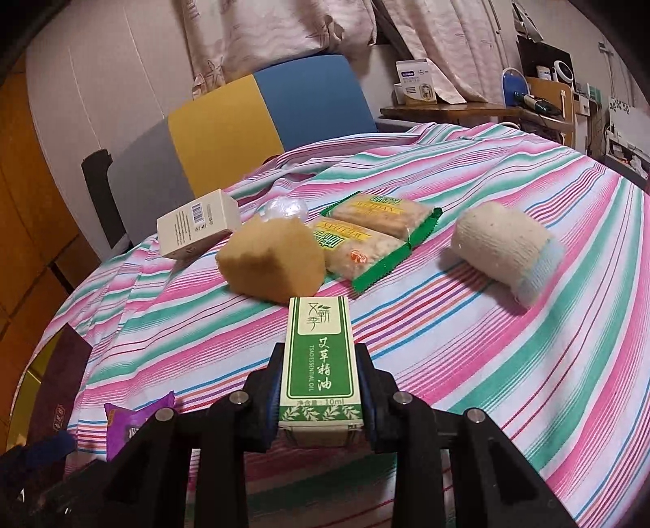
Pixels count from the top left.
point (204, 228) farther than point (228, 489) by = 20.7 centimetres.
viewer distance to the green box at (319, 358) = 9.9 centimetres.
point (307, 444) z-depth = 8.5 centimetres.
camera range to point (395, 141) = 50.8 centimetres.
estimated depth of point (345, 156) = 44.5 centimetres.
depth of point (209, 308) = 20.3 centimetres.
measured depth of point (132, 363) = 17.6 centimetres.
